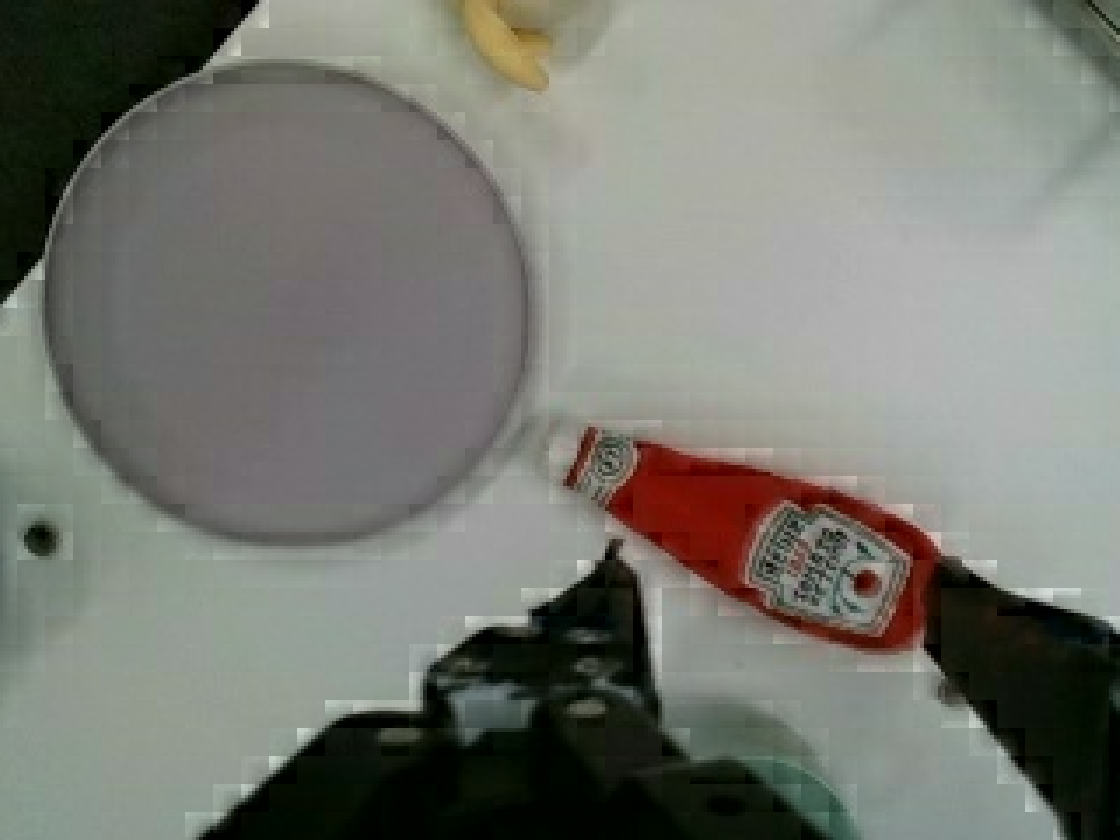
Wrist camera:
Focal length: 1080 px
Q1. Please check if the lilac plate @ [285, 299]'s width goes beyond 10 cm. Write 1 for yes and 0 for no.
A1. 1

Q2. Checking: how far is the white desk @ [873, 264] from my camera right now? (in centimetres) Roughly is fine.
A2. approximately 57 cm

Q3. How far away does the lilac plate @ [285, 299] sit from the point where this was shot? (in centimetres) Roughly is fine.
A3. approximately 55 cm

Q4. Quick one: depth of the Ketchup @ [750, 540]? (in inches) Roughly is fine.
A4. approximately 21 in

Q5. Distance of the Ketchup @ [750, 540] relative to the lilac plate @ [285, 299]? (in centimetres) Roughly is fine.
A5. approximately 26 cm

